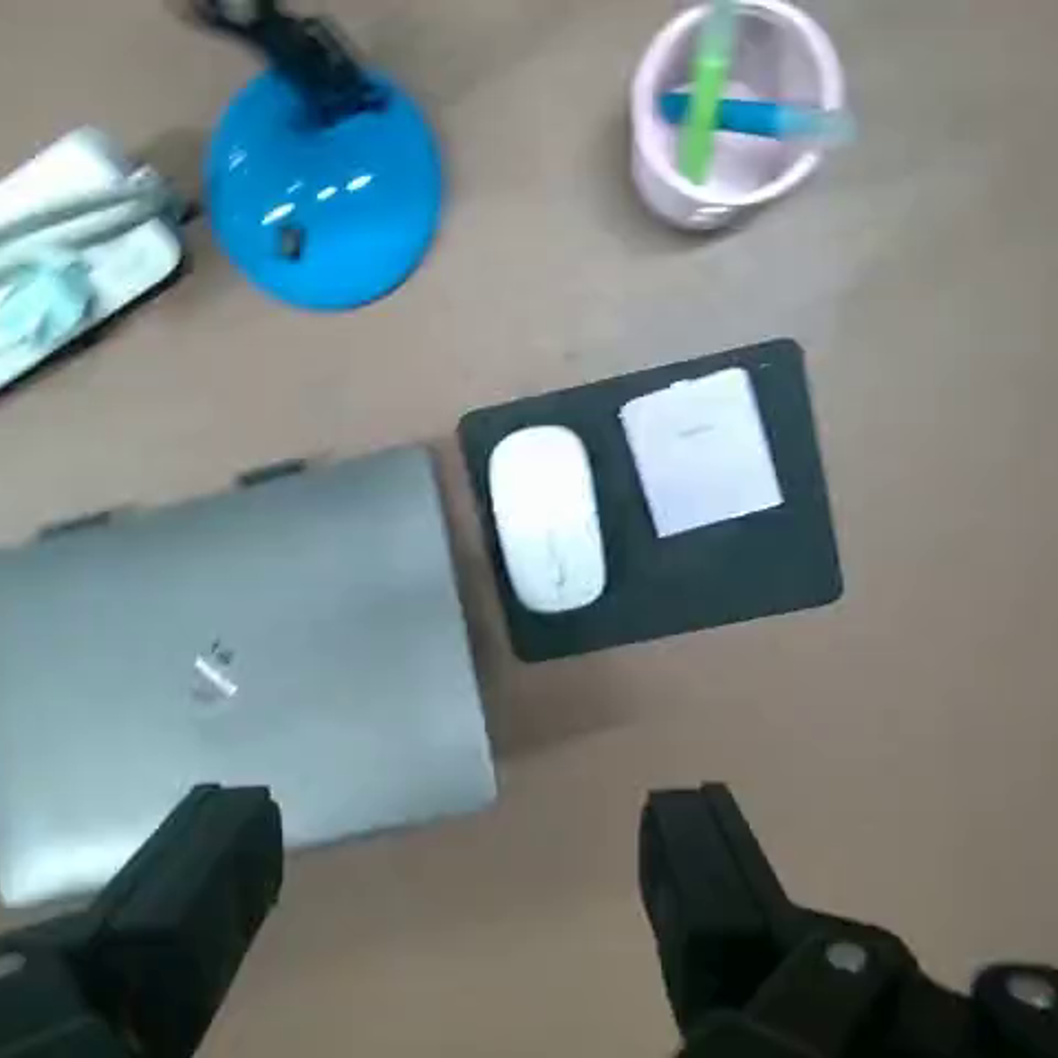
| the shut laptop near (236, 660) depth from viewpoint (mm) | 497 |
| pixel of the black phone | Not in frame. |
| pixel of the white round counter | Not found. |
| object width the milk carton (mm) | Not found. |
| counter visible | Yes. |
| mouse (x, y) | (545, 514) |
